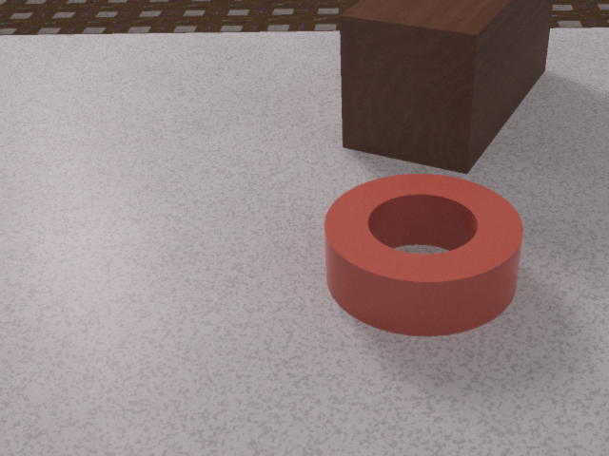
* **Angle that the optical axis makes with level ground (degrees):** 33
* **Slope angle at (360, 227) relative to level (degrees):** 0
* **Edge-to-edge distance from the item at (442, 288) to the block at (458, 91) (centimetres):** 4
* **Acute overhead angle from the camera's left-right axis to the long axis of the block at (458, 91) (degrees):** 61
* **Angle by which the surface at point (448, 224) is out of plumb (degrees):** 0
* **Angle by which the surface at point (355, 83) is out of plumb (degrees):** 0
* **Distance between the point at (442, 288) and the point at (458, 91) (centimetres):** 9
